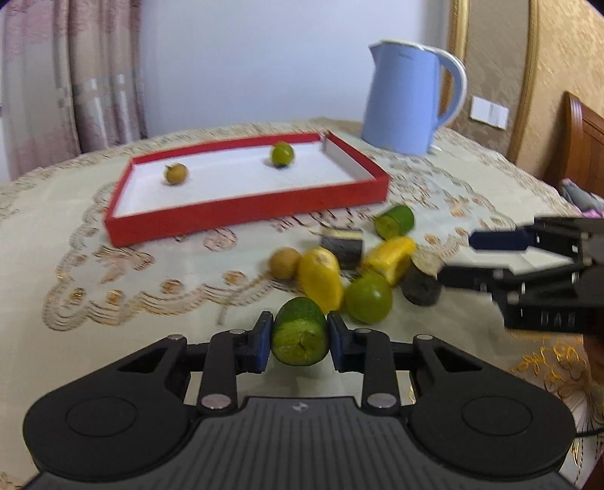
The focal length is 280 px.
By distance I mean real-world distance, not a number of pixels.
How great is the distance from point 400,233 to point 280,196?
122 mm

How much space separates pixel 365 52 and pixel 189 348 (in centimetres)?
119.0

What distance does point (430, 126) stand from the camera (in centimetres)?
49.3

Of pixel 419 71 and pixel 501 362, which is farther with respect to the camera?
pixel 419 71

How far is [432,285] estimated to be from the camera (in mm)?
197

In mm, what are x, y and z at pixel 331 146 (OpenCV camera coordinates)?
(51, -169, 435)

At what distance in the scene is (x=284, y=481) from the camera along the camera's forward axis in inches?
1.48

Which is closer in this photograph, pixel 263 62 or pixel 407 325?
pixel 407 325

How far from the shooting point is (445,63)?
407mm

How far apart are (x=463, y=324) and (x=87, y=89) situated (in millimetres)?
1046

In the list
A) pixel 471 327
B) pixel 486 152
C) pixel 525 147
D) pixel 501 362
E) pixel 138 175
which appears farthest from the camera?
pixel 525 147

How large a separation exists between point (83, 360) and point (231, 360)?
0.15 meters

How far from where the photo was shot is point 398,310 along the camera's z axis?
8.10 inches

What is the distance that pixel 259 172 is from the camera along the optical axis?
381mm

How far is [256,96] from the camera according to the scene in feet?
3.52

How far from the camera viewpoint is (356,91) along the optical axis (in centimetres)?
103.7

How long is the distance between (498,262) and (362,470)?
306 mm

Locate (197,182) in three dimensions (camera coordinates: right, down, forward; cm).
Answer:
(-13.5, -9.0, 34.9)

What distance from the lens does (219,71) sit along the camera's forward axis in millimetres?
996

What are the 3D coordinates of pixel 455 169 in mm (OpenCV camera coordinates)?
(302, -159, 474)

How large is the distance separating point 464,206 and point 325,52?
94.6cm

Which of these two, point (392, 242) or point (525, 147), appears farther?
point (525, 147)

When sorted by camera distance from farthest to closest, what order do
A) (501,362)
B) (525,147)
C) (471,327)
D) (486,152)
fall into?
(525,147) > (486,152) > (471,327) > (501,362)
